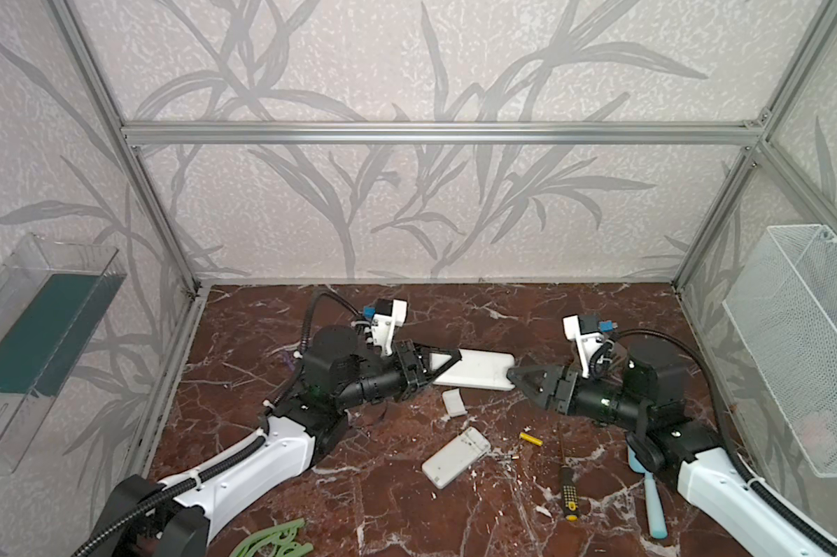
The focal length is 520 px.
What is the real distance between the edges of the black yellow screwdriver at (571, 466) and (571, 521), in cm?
10.5
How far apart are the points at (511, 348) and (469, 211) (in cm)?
31.8
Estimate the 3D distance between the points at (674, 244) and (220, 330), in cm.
107.3
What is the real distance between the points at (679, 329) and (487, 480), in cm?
59.5
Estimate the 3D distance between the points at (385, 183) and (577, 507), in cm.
73.0
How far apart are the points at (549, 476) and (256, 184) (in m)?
0.826
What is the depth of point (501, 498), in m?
0.911
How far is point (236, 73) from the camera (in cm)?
90.6
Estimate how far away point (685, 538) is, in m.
0.871
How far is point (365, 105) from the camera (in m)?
0.956
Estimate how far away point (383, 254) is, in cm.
123.8
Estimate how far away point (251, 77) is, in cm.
91.4
